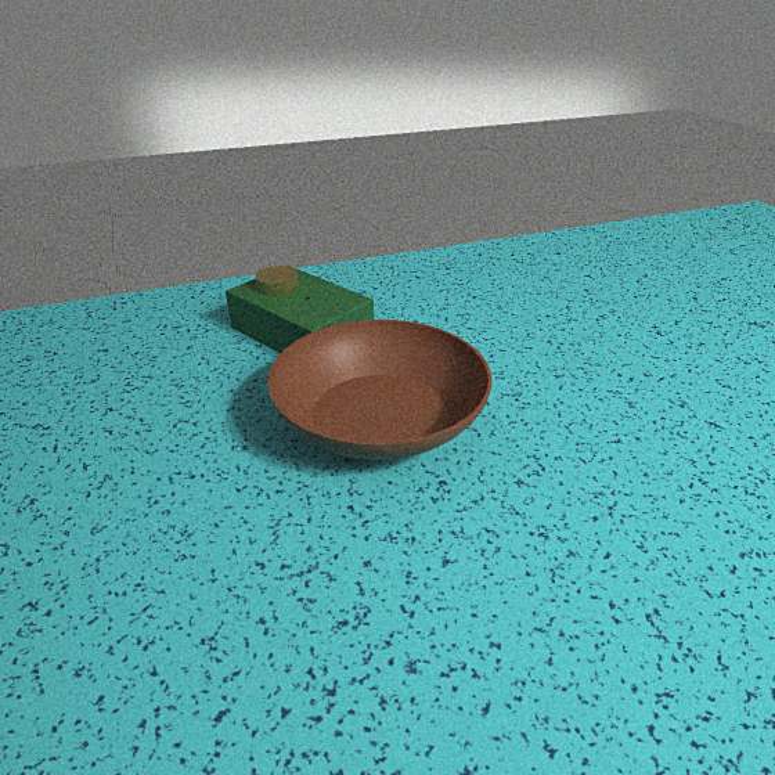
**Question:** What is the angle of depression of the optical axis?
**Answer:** Approximately 35 degrees

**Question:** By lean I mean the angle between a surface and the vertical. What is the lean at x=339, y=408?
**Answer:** Approximately 90 degrees

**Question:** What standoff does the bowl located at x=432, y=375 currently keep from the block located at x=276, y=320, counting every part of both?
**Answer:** Approximately 0.2 inches

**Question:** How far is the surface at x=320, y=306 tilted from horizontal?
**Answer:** Approximately 0 degrees

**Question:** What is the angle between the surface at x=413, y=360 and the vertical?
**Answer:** Approximately 45 degrees

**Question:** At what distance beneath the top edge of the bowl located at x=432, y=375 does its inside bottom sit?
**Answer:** Approximately 0.9 inches

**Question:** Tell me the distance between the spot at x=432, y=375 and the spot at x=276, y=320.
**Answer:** Approximately 3.7 inches

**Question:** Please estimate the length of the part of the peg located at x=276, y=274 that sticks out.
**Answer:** Approximately 0.3 inches

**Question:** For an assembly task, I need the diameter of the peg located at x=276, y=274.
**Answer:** Approximately 1.0 inches

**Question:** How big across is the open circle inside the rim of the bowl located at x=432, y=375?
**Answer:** Approximately 4.0 inches

